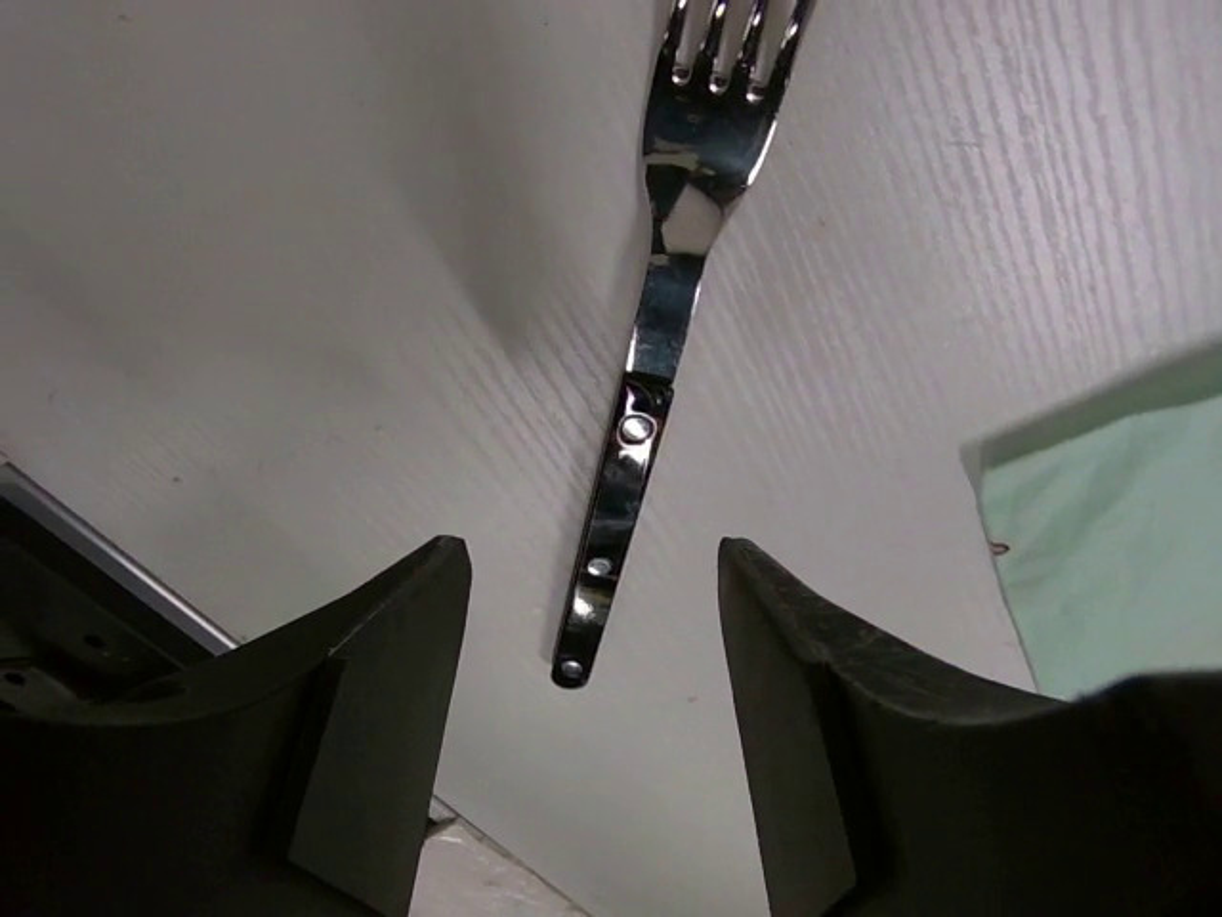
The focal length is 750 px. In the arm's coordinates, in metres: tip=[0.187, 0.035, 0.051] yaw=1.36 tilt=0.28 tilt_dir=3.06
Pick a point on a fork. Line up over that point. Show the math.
Fork: at (711, 113)
Going straight down, the gripper lands at: (596, 456)
Error right in the image ≈ 0.023 m
Error up in the image ≈ 0.073 m
Image right, in the arm's axes = (cos(yaw), sin(yaw)) = (cos(1.36), sin(1.36)) = (0.209, 0.978)
Image up, in the arm's axes = (-sin(yaw), cos(yaw)) = (-0.978, 0.209)
Move = error right * image right + error up * image up = 0.023 * (0.209, 0.978) + 0.073 * (-0.978, 0.209) = (-0.067, 0.038) m
Target = tip + move = (0.187, 0.035) + (-0.067, 0.038) = (0.120, 0.073) m
Length of the move = sqrt((-0.067)^2 + 0.038^2) = 0.077 m
Lined up before moving (within 0.02 m)? 0.077 >= 0.02, so no
